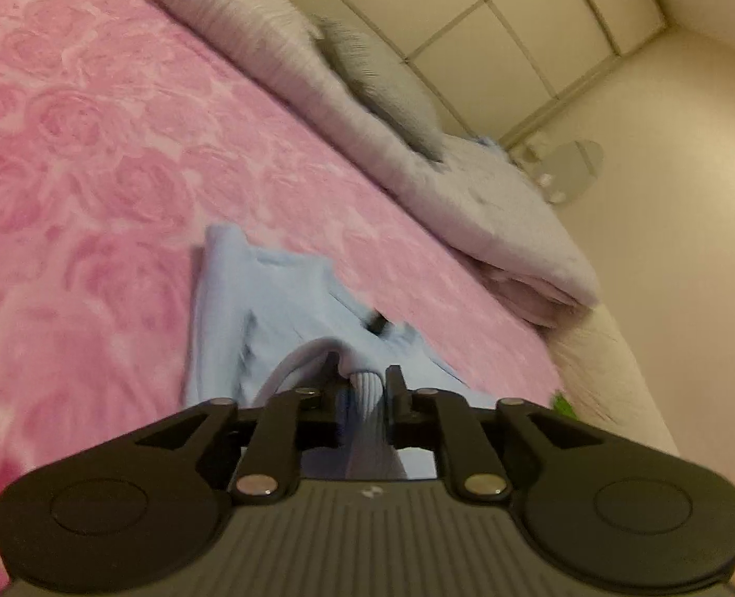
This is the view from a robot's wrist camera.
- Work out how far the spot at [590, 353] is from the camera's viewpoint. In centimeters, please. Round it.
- 116cm
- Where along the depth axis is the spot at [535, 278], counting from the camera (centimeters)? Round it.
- 108cm
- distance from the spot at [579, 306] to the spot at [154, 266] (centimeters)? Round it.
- 129cm
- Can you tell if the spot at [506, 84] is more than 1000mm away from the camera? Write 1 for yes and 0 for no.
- 1
